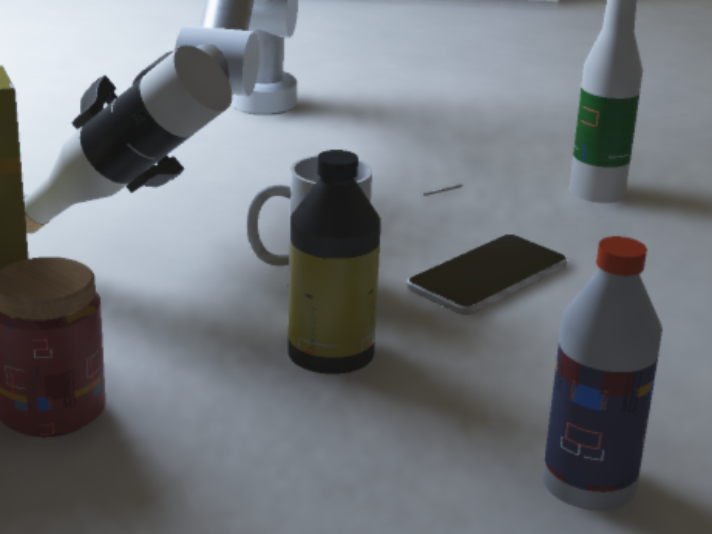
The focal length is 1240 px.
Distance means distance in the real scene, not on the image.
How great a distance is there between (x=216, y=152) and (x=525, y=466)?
634mm

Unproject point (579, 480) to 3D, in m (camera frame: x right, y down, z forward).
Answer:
(0.147, 0.140, 0.811)

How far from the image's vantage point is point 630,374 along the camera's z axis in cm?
77.2

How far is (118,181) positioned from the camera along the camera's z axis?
100.8cm

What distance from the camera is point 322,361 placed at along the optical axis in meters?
0.955

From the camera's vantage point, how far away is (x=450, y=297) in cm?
106.3

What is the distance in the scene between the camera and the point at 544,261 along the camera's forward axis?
1.132 metres

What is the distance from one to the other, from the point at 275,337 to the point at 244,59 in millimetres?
309

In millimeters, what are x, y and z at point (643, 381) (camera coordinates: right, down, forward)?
(182, 73, 780)

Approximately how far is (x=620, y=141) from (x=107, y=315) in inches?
21.70

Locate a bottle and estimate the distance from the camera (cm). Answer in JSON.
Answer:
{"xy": [334, 270], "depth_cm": 91.9}

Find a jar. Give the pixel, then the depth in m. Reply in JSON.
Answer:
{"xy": [47, 346], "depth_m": 0.834}

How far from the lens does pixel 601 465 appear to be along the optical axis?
2.631ft

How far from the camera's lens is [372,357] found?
982mm

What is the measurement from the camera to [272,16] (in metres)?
1.429
